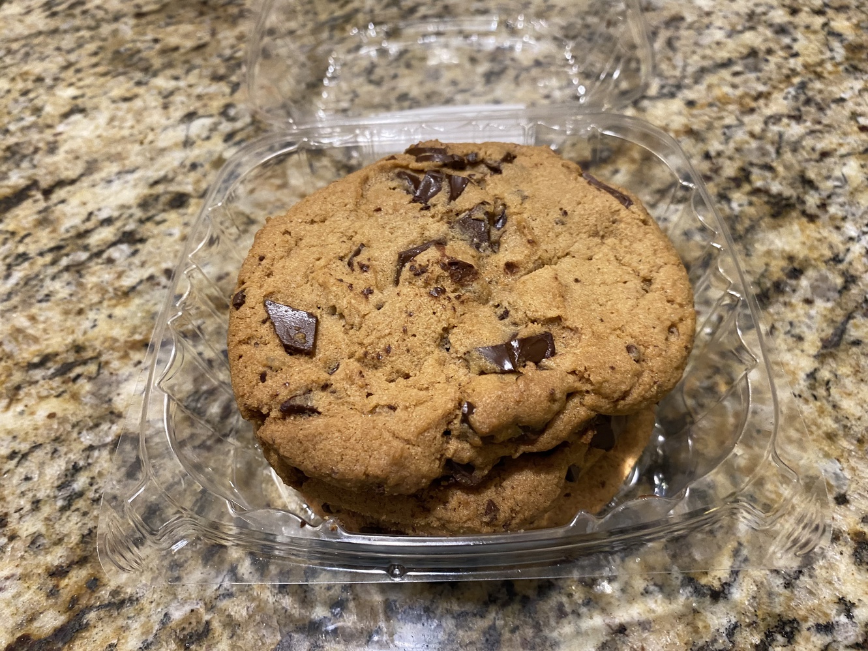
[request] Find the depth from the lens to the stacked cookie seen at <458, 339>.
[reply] 0.166 m
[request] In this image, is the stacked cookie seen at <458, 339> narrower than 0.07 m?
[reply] no
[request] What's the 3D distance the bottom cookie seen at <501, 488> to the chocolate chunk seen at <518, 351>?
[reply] 0.029 m
